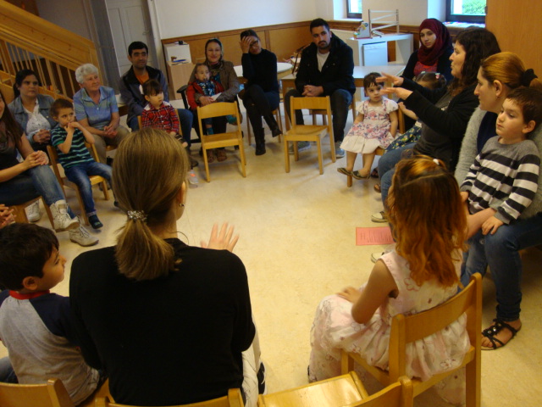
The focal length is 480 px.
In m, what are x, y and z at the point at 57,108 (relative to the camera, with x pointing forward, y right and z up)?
(3.28, -1.46, 0.65)

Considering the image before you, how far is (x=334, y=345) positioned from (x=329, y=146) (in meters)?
3.16

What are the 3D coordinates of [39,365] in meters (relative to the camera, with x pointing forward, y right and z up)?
(1.39, -0.67, -0.47)

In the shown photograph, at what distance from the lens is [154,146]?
1094mm

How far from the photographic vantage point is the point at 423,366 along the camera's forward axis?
140cm

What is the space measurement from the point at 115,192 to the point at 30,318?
1.75 ft

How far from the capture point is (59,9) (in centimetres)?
823

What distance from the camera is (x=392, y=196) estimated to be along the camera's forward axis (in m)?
1.41

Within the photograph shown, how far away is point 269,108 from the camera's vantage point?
14.9 ft

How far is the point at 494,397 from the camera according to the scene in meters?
1.74

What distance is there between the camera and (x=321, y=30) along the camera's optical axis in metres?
4.30

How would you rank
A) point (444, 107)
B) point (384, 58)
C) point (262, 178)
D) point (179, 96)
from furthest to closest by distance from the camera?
1. point (179, 96)
2. point (384, 58)
3. point (262, 178)
4. point (444, 107)

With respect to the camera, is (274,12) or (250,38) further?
(274,12)

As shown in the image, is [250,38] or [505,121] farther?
[250,38]

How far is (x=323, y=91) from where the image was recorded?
439 cm

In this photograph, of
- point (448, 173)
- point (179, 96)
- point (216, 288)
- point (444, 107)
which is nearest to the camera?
point (216, 288)

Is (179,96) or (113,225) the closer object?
(113,225)

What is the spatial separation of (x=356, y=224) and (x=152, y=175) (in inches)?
85.4

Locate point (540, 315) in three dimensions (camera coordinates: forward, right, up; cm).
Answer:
(211, 119, -49)

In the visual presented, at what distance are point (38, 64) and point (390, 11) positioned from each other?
170 inches

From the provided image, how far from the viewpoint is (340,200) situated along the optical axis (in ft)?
11.3

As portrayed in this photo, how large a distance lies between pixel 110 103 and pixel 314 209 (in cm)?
194

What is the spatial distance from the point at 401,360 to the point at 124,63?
8388 millimetres
